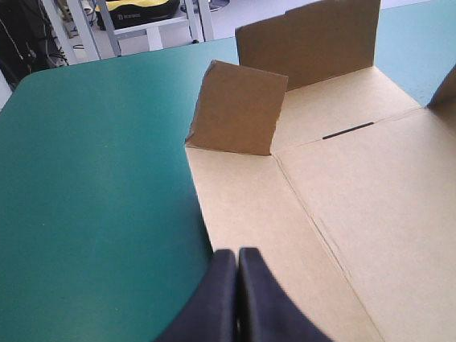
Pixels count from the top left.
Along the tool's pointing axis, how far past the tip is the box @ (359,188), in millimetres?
237 mm
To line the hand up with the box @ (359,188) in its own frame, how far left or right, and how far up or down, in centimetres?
11.7 cm to the right; 7.2 cm down
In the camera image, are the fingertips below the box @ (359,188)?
yes
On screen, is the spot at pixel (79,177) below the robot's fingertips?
no
